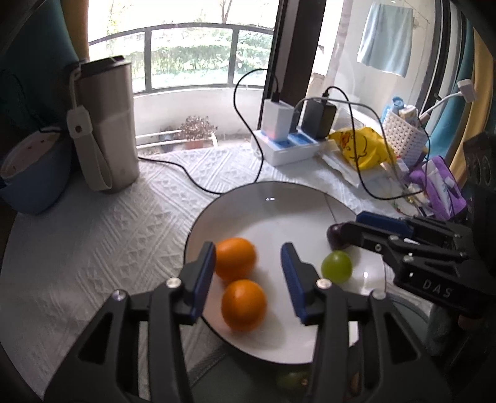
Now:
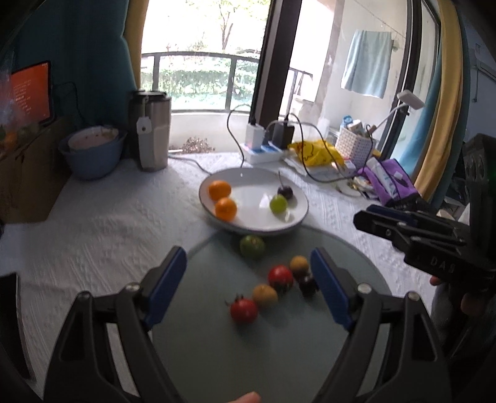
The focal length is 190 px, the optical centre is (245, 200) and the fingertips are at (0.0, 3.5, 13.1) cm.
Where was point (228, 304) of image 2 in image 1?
out of view
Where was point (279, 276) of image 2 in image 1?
out of view
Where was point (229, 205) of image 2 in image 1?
[253, 305]
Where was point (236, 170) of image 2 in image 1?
[256, 187]
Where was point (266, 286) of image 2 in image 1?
out of view
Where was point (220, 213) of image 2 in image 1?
[233, 322]
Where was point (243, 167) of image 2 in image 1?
[265, 177]
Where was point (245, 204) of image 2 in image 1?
[275, 257]
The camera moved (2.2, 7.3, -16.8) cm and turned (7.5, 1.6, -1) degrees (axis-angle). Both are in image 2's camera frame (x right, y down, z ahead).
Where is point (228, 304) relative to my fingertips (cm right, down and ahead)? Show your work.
Match in image 1: out of view, so can't triangulate
Depth ≈ 18.3 cm
Right of the camera ≈ -1.9 cm
Down from the camera ≈ 11.3 cm
From the fingertips = (right, down, depth) − fingertips = (-1.9, 11.3, 18.3) − (0.0, 3.5, 13.1) = (-1.9, 7.8, 5.2) cm
Between the fingers? no
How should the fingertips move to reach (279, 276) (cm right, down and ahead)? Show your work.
Match in image 1: out of view, so can't triangulate
Depth ≈ 19.1 cm
Right of the camera ≈ 3.6 cm
Down from the camera ≈ 8.2 cm
From the fingertips = (right, down, depth) − fingertips = (3.6, 8.2, 19.1) − (0.0, 3.5, 13.1) = (3.6, 4.7, 6.0) cm
Between the fingers? no
